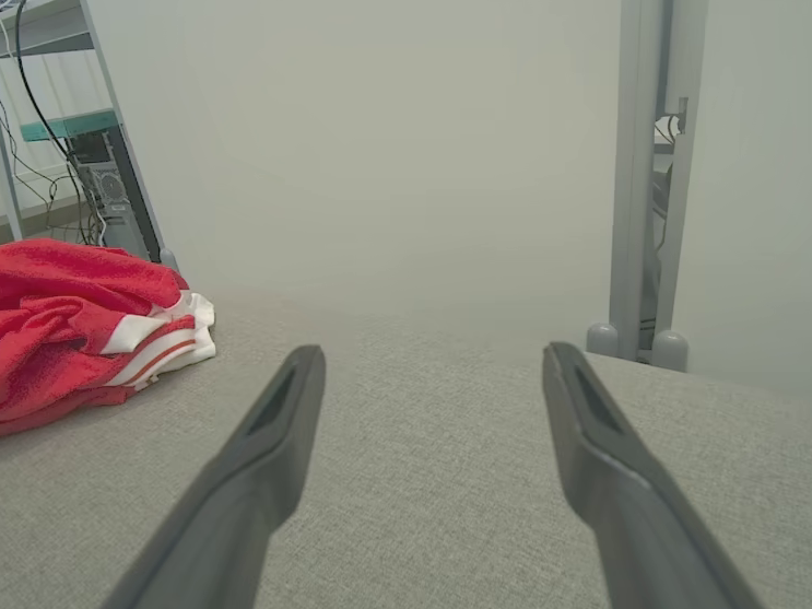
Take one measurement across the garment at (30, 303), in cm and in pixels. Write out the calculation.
True size ≈ 12.3 cm
Edge pixels: (14, 243), (61, 415)
Size in the image = √((61 − 14)² + (415 − 243)²) = 178 px
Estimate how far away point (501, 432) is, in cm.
29.5
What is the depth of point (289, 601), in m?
0.209
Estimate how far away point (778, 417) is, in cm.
30.1
